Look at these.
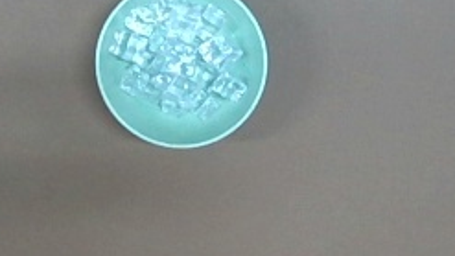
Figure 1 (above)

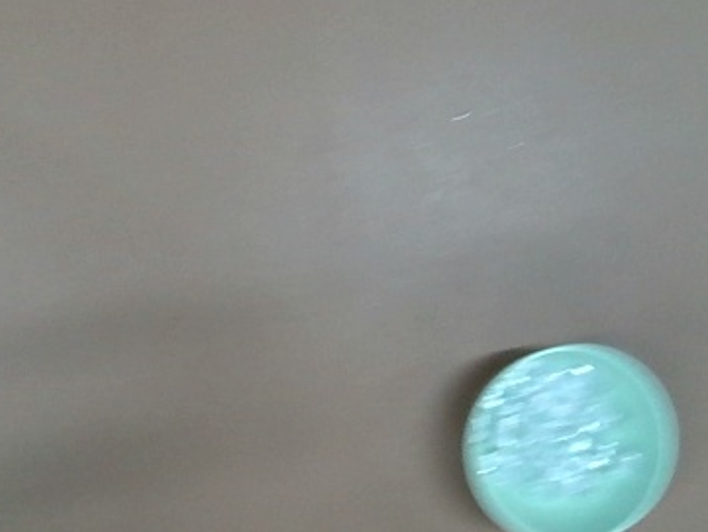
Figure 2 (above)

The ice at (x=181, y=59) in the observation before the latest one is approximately 0.100 m in width.
